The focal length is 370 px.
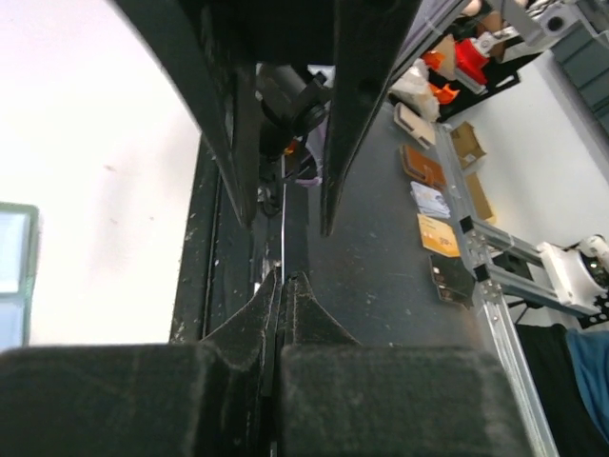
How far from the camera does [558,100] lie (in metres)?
2.169

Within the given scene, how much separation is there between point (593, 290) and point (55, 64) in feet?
3.423

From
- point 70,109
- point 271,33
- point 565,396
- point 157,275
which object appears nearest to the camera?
point 271,33

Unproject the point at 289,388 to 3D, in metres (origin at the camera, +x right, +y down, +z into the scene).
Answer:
(-0.001, 0.013, 0.031)

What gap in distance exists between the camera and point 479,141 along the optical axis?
252.8cm

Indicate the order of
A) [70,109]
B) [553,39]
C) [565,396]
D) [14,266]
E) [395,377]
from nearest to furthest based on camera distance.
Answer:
[395,377] < [14,266] < [70,109] < [553,39] < [565,396]

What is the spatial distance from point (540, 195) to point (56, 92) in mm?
2366

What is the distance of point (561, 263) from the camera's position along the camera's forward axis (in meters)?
0.840

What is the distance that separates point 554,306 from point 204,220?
0.780m

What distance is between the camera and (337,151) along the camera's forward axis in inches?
5.47

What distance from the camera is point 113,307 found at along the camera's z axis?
319 mm

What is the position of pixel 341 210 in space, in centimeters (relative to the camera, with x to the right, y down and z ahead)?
(5.1, -3.3, 56.2)

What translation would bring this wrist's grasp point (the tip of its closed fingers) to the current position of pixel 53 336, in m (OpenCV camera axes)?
(-0.189, 0.061, 0.135)

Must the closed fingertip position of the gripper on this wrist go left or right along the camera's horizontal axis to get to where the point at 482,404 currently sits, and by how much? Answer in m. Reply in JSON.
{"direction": "right", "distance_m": 0.021}

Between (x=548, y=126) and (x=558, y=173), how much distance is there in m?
0.316

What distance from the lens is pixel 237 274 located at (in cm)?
40.7

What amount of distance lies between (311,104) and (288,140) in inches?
3.03

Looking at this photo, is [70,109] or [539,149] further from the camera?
[539,149]

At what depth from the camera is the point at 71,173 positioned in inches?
13.88

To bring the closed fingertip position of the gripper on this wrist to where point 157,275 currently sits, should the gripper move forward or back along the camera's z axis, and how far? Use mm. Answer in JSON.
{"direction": "forward", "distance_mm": 205}

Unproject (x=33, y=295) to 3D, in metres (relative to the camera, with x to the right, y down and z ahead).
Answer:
(-0.214, 0.049, 0.289)

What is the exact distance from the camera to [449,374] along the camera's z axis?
0.032m

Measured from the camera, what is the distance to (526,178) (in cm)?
220.8

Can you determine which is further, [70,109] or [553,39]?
[553,39]

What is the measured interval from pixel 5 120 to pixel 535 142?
2537 mm

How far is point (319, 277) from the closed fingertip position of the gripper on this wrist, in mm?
327

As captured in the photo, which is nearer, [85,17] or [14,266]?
[14,266]
